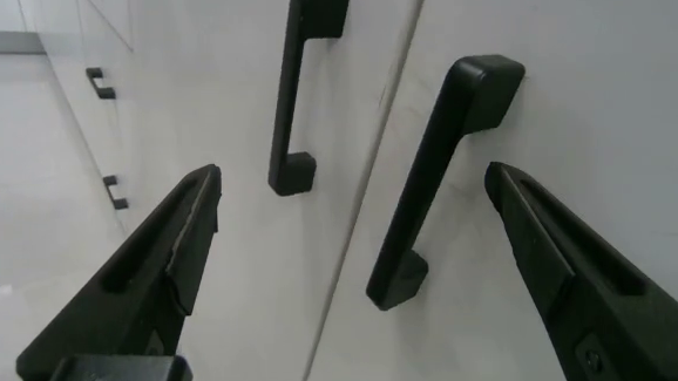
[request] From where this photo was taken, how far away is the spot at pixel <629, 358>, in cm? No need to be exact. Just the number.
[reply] 7
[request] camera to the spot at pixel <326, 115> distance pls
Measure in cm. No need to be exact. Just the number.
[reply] 17
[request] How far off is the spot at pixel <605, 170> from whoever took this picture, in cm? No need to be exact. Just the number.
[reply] 11
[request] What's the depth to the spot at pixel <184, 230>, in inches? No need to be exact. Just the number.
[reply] 4
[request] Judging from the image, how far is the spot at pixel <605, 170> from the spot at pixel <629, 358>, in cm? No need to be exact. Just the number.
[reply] 6
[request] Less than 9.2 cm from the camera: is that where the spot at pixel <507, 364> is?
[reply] no
